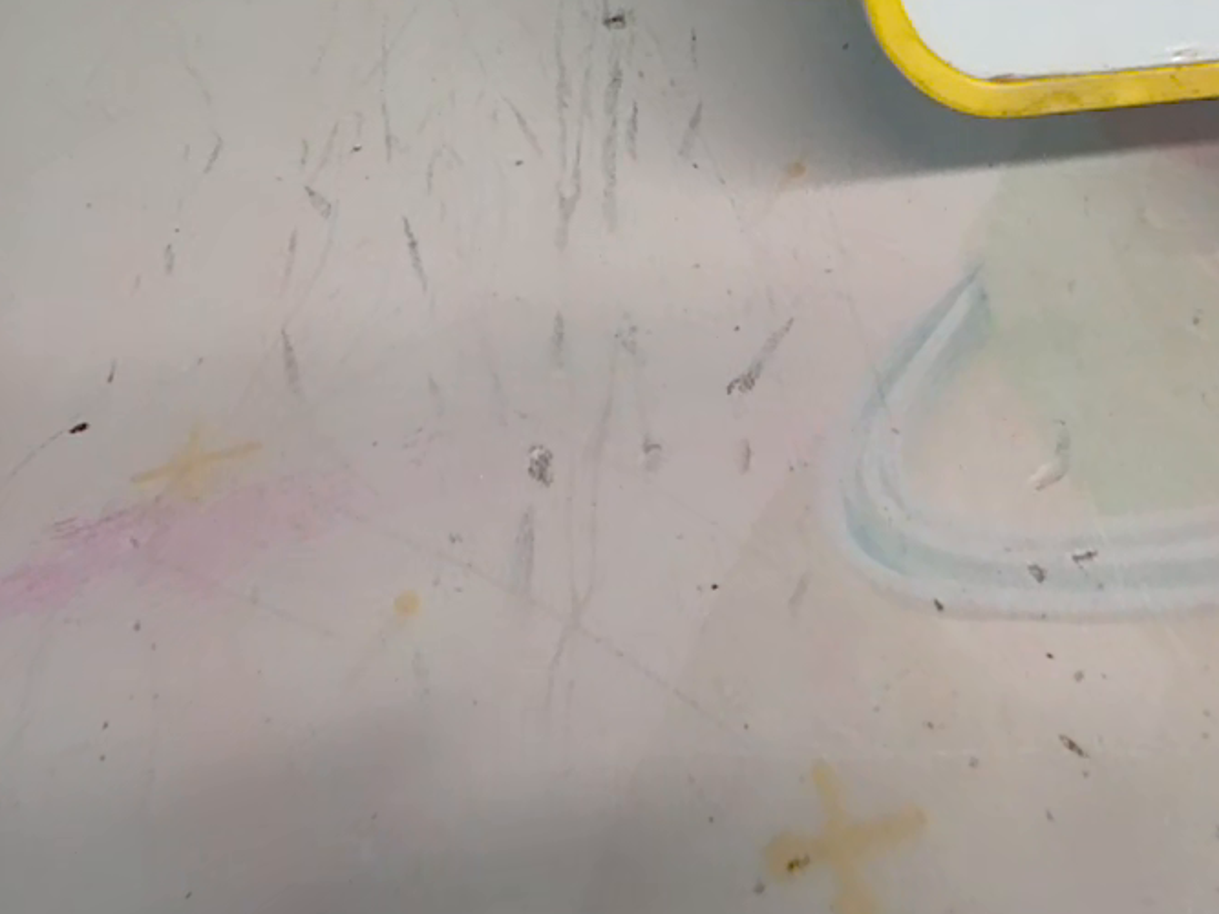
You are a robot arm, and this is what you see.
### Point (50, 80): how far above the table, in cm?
approx. 0.0 centimeters

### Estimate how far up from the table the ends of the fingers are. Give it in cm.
approx. 7.6 centimeters

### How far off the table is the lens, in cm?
approx. 18.0 centimeters

